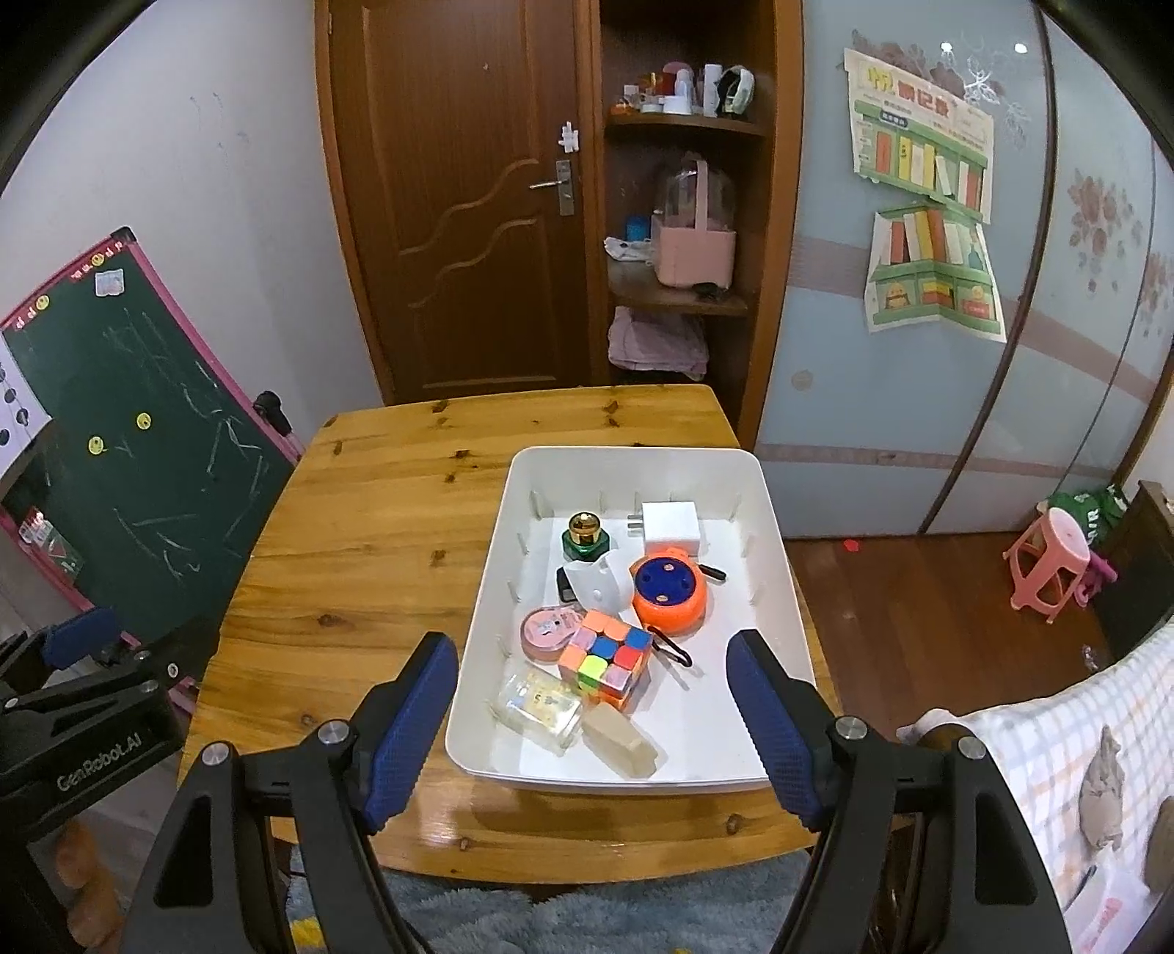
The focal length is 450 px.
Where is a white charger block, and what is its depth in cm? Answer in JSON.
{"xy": [671, 525], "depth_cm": 44.1}
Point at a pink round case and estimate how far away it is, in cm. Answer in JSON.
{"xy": [549, 630], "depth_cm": 38.0}
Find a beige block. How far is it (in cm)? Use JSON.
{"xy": [619, 737], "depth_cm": 28.8}
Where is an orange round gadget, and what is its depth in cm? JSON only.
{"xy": [668, 588], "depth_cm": 38.6}
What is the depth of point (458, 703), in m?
0.274
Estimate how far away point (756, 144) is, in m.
0.610
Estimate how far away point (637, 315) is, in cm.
127.9
